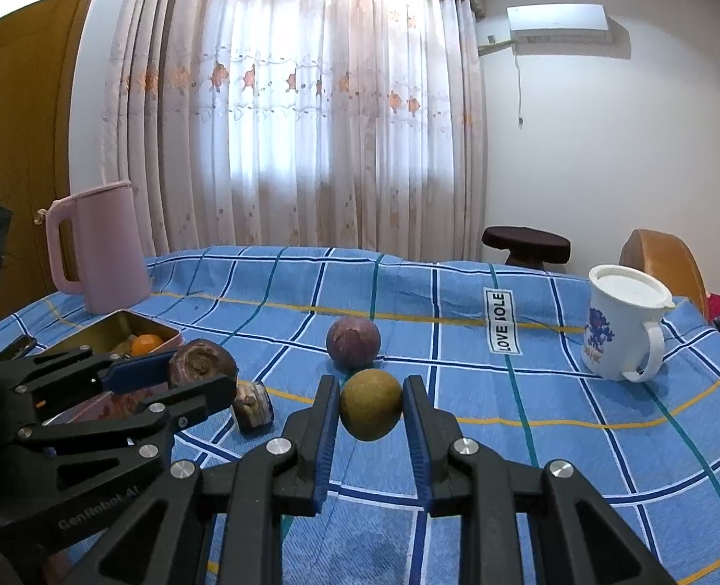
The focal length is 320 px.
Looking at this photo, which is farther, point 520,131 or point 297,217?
point 520,131

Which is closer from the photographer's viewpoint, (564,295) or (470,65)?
(564,295)

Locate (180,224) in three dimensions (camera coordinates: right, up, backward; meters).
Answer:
(-0.657, 0.250, -1.020)

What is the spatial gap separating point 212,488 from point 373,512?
5.02 inches

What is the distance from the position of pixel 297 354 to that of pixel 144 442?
0.768 feet

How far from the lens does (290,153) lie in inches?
49.44

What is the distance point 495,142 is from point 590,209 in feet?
2.967

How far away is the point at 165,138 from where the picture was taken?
888mm

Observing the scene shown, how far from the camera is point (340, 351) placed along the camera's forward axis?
0.926 ft

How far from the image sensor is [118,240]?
415mm

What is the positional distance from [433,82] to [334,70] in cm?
82.0

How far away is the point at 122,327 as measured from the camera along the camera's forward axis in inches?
12.69

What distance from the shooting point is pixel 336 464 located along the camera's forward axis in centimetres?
19.0

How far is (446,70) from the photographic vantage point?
1.710 meters

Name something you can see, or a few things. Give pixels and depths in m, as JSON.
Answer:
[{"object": "round olive-brown fruit", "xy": [371, 404], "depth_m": 0.116}, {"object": "pink jug", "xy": [101, 248], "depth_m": 0.397}, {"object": "white lidded mug", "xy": [620, 329], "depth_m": 0.223}]

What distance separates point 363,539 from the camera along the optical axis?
13.5 cm

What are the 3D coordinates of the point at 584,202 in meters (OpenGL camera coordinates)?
(1.614, 0.671, -1.835)

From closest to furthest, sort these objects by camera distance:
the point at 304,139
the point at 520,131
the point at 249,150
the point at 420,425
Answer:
the point at 420,425
the point at 249,150
the point at 304,139
the point at 520,131
